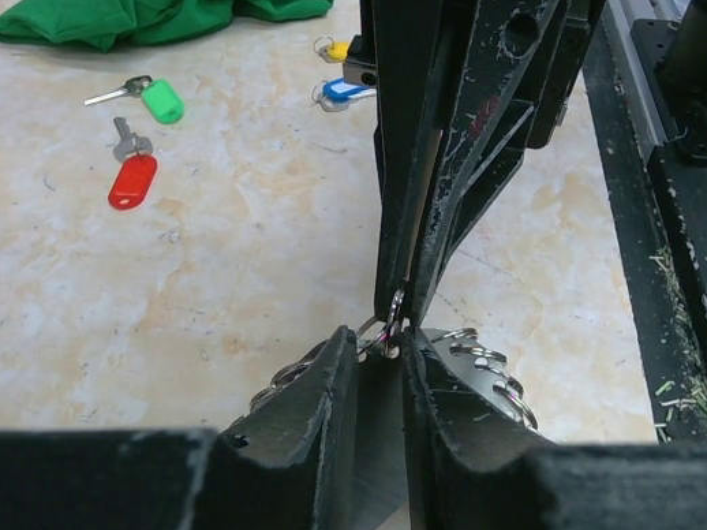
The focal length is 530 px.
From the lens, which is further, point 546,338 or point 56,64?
point 56,64

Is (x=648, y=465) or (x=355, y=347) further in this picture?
(x=355, y=347)

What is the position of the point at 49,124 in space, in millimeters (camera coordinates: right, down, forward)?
(-217, -100, 390)

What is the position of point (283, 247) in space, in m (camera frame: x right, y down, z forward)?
(-0.041, -0.010, 0.314)

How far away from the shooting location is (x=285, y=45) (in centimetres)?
46.1

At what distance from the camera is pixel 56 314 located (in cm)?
28.4

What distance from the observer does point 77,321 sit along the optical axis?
0.924ft

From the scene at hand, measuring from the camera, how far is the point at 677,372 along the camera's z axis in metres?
0.278

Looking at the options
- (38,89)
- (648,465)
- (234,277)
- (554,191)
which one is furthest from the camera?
(38,89)

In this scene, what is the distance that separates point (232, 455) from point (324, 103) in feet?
1.280

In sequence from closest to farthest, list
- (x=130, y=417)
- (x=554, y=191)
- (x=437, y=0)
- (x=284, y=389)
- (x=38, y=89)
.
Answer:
(x=284, y=389)
(x=437, y=0)
(x=130, y=417)
(x=554, y=191)
(x=38, y=89)

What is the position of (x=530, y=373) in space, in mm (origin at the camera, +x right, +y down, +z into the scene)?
(88, 54, 261)

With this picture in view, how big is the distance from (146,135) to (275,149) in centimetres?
9.2

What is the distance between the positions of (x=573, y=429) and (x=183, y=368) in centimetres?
18.9

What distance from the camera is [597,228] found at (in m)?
0.323

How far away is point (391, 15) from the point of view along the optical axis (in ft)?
0.423

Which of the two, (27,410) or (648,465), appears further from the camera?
(27,410)

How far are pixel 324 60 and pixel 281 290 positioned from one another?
0.238 metres

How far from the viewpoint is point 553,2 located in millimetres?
119

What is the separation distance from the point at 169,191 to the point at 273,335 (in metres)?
0.131

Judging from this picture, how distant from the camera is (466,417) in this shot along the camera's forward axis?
0.084 m

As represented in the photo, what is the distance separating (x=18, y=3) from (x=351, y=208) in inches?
14.14

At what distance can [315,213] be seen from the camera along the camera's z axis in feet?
1.087
